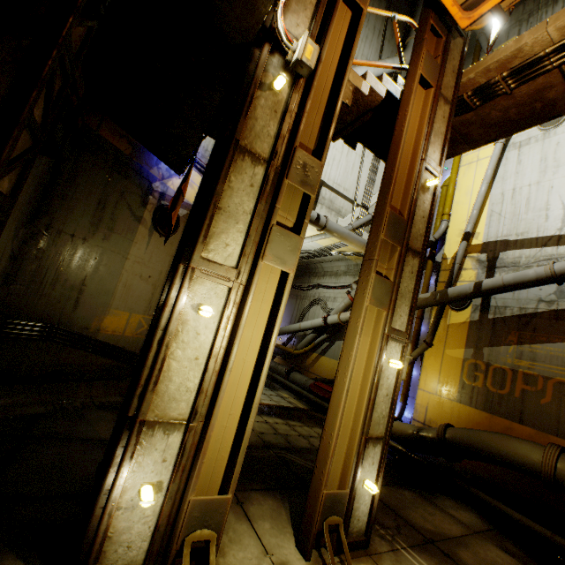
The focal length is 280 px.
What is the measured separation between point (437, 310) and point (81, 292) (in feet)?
34.6

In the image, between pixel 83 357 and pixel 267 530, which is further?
pixel 83 357

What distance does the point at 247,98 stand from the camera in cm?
317

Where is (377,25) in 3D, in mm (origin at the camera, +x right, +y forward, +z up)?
(4239, 12617, 11493)

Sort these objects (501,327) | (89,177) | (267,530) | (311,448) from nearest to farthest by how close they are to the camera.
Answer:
(267,530)
(89,177)
(311,448)
(501,327)

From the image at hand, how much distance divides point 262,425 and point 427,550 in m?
4.46

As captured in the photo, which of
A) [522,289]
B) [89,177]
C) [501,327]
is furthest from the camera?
[501,327]

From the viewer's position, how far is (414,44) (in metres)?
4.97

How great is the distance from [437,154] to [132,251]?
22.0 ft

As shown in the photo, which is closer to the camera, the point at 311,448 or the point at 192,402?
the point at 192,402

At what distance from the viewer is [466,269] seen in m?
10.1

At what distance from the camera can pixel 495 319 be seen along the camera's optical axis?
882cm

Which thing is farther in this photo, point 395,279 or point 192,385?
point 395,279

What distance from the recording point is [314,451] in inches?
276

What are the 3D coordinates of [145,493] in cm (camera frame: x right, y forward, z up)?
(-124, 256, -192)

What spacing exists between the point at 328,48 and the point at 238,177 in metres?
2.51

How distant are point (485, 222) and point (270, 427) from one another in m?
9.99

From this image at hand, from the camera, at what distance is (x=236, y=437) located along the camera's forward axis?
3227 millimetres

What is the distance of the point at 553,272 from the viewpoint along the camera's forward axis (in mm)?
6969

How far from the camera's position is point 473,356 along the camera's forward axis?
9008 mm

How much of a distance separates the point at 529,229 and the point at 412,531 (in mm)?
9020

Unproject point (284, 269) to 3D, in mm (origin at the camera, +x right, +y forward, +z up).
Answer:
(26, 3350, 152)

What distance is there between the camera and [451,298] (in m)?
9.02
